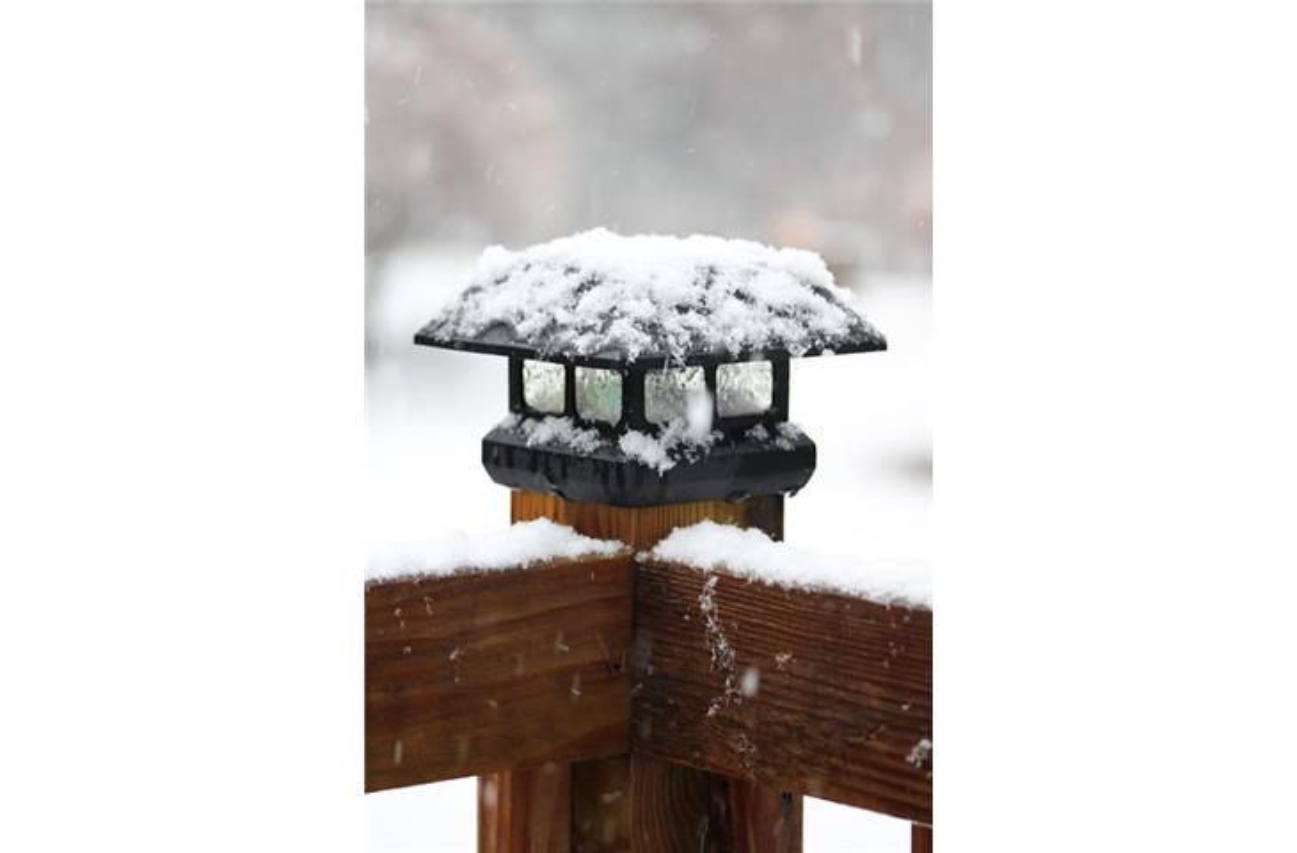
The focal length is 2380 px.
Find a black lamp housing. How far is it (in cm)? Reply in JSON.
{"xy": [606, 462], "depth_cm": 107.2}
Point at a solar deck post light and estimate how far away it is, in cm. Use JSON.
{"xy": [652, 366], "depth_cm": 104.6}
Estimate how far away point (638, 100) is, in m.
1.263
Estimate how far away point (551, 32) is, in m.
1.298
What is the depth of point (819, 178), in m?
1.258
